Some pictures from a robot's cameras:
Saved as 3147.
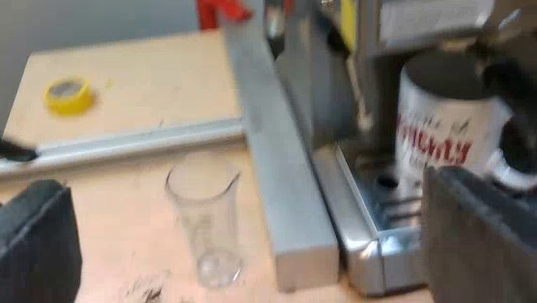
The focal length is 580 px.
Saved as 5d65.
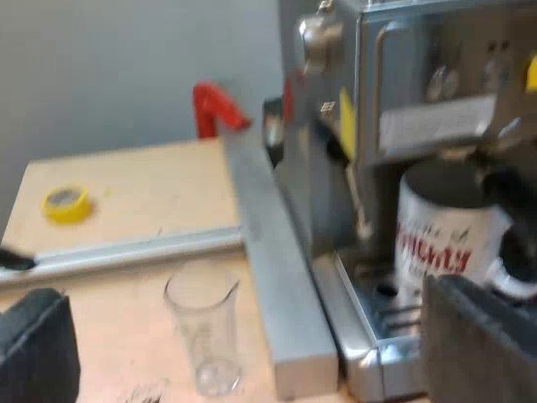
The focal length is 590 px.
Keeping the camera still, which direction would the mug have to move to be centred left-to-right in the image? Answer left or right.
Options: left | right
left
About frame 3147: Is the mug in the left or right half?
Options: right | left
right
